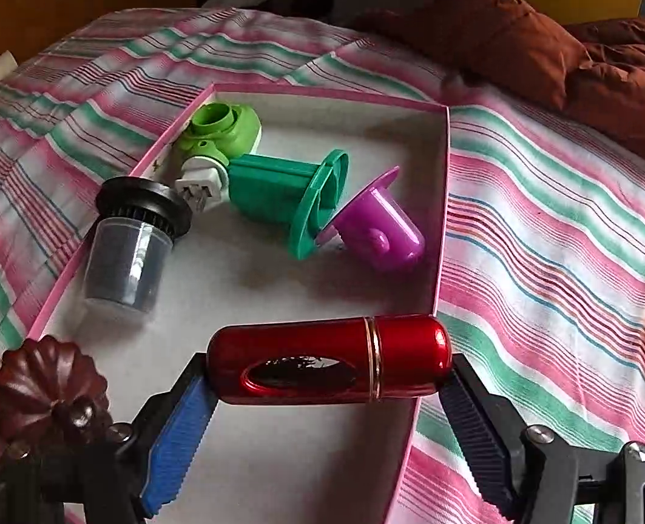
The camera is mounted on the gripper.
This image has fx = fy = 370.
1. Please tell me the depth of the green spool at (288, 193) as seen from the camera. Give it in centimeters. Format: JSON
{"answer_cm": 19.1}
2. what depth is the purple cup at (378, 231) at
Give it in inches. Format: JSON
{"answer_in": 6.8}
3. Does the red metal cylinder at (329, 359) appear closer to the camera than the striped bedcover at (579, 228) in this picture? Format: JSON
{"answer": true}
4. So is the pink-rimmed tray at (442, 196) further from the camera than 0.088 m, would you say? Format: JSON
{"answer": true}
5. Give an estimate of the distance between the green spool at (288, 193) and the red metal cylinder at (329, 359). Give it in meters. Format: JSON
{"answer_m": 0.111}
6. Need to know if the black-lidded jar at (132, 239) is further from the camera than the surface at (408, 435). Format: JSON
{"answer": true}
